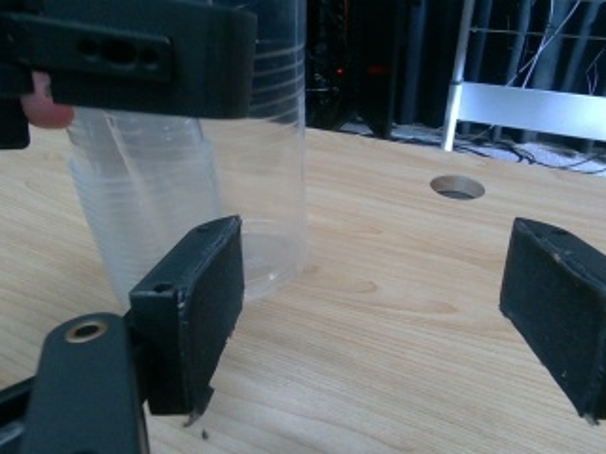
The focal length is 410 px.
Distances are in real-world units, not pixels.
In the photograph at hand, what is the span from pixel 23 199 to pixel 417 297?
0.34 m

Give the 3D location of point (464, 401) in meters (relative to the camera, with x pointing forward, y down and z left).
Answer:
(0.191, 0.084, -0.078)

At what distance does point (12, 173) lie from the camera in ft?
1.39

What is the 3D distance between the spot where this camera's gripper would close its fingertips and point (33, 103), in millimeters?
112

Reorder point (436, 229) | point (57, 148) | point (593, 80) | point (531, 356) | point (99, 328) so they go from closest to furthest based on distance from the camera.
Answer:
1. point (99, 328)
2. point (531, 356)
3. point (436, 229)
4. point (57, 148)
5. point (593, 80)

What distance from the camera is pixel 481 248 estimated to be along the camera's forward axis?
293mm

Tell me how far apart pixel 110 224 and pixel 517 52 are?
1.95 m

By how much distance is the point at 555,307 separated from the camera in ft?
0.26

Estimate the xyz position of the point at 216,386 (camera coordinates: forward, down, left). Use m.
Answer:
(0.206, 0.079, 0.042)

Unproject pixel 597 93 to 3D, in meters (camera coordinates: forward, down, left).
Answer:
(1.678, -0.578, -1.272)

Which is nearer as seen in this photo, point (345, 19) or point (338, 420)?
point (338, 420)

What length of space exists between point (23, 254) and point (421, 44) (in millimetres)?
2104

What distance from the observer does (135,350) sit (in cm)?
7.1

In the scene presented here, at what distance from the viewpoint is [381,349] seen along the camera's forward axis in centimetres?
22.0

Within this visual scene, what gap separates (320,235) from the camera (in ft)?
1.03

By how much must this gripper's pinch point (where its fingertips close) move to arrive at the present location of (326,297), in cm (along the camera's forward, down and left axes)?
(14.5, 3.8, 0.2)

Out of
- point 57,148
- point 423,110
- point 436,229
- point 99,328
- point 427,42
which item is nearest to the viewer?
point 99,328

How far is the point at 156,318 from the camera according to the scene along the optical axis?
7.0 centimetres

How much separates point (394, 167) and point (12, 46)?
37.3 centimetres

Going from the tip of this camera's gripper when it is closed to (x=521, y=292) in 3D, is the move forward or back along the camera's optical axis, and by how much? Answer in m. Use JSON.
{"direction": "back", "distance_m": 0.020}

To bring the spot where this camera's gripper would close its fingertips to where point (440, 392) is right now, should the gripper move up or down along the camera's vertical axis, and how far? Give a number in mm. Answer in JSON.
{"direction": "down", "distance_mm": 75}

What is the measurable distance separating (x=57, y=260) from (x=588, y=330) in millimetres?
319

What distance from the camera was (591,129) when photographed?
56.12 inches

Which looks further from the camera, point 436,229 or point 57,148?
point 57,148

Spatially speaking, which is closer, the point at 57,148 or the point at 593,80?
the point at 57,148

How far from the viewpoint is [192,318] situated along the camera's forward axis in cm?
7.3

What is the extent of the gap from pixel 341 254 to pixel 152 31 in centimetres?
22.7
